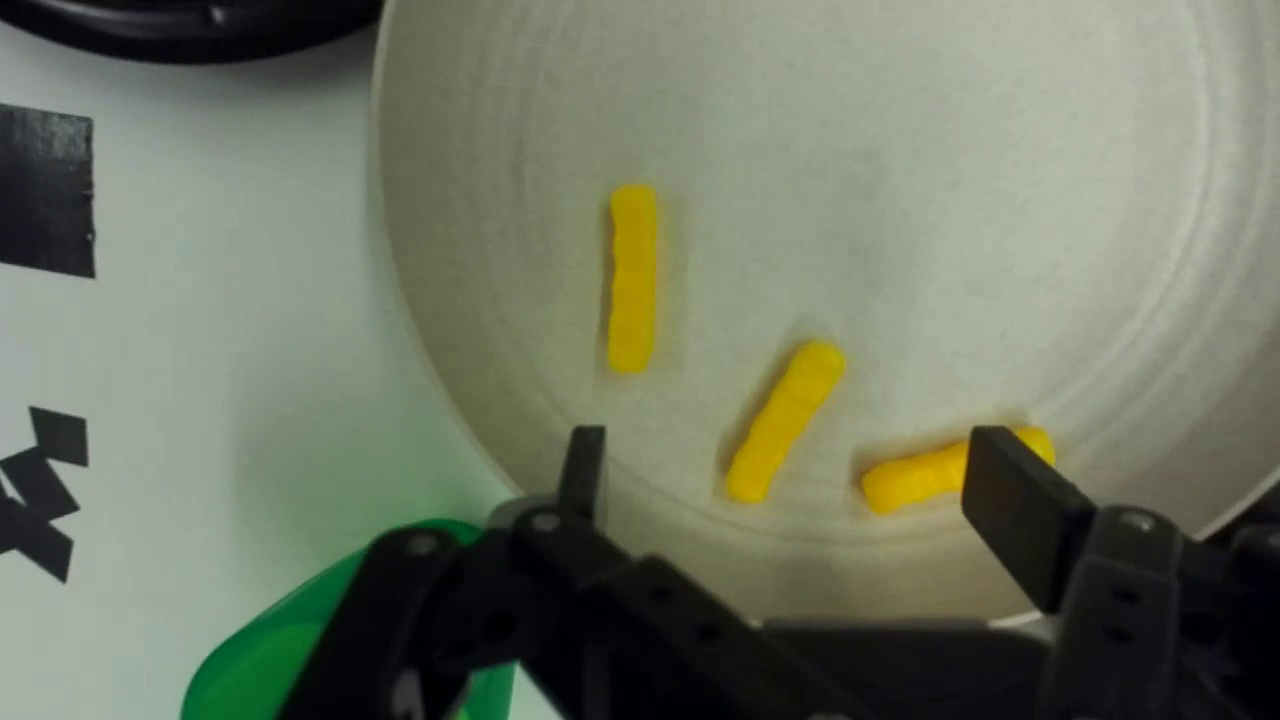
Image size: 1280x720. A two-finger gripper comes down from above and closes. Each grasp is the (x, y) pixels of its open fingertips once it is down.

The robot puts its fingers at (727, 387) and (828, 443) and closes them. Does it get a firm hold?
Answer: Yes

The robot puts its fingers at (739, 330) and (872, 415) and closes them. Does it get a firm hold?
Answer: Yes

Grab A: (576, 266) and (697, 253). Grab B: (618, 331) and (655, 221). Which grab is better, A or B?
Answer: A

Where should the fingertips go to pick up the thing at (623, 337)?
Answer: [[579, 275], [694, 279]]

